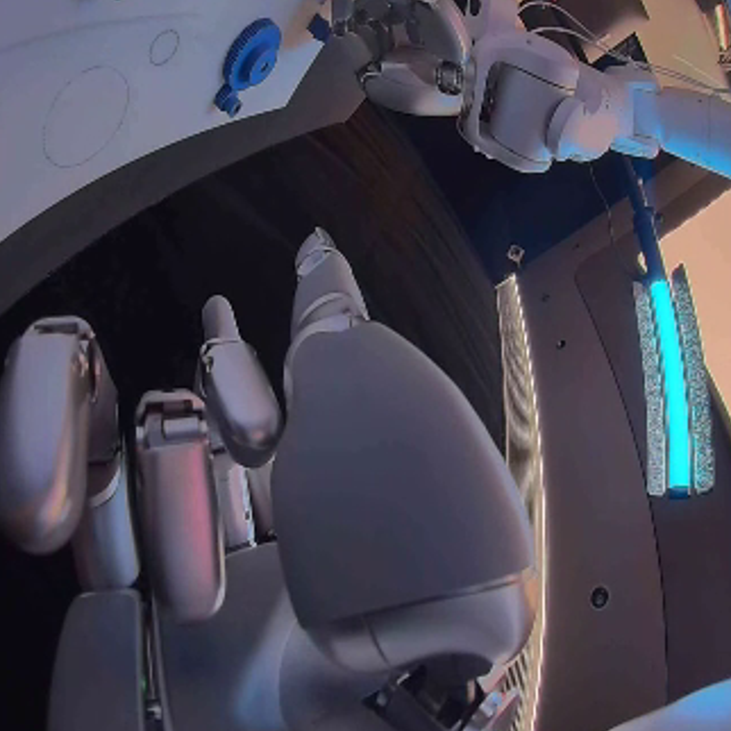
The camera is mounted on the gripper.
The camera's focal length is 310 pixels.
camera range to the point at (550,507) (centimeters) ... 135
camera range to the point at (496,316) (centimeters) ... 266
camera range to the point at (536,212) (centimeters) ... 245
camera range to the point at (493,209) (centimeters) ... 257
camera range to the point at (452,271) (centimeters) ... 213
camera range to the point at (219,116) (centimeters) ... 25
